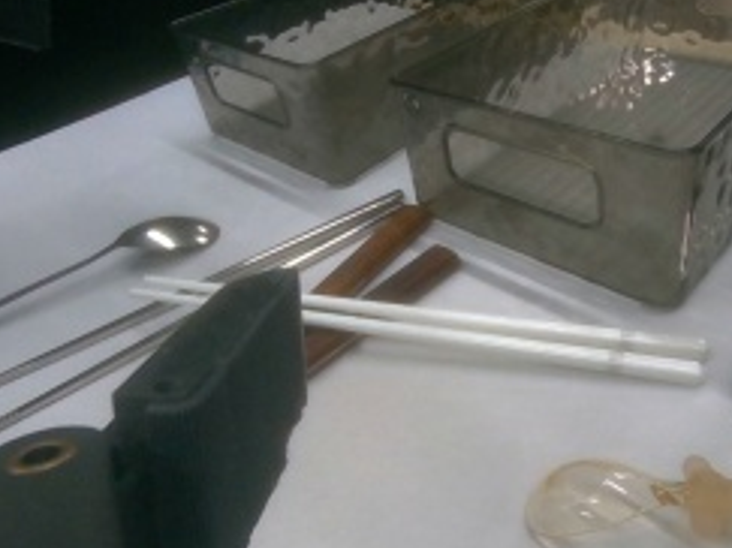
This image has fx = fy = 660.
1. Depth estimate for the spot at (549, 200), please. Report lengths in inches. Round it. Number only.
11
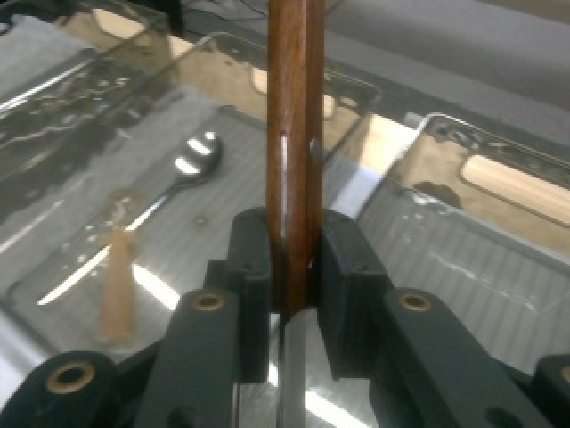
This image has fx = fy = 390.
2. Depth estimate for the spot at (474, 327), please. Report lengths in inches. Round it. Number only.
10
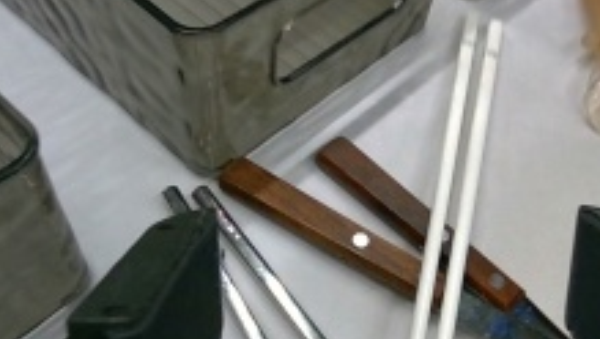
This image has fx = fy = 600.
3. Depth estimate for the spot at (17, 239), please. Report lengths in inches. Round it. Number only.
7
